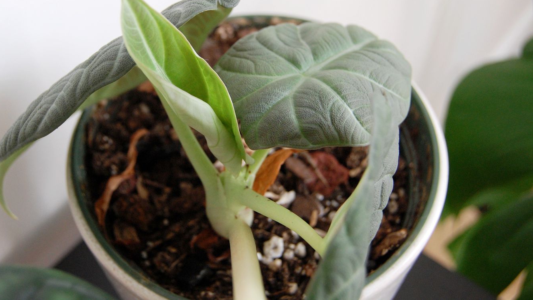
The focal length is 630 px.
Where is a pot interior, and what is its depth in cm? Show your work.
Pixel: (409, 150)
Endpoints: (77, 201), (437, 165)
Size in pixels = √((437 − 77)² + (201 − 165)²) = 362 px
Real size ≈ 13.2 cm
Distance = focal length × real size ÷ size in pixels = 630 × 13.2 ÷ 362 = 23.0 cm
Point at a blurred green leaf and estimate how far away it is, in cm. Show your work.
Pixel: (354, 220)
Endpoints: (331, 299), (389, 107)
Size in pixels = √((389 − 331)² + (299 − 107)²) = 201 px
Real size ≈ 4.5 cm
Distance = focal length × real size ÷ size in pixels = 630 × 4.5 ÷ 201 = 14.1 cm
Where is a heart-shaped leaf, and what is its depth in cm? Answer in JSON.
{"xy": [96, 83], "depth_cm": 17.1}
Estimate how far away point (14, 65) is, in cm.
23.3
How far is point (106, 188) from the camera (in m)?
0.242
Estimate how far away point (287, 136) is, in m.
0.187
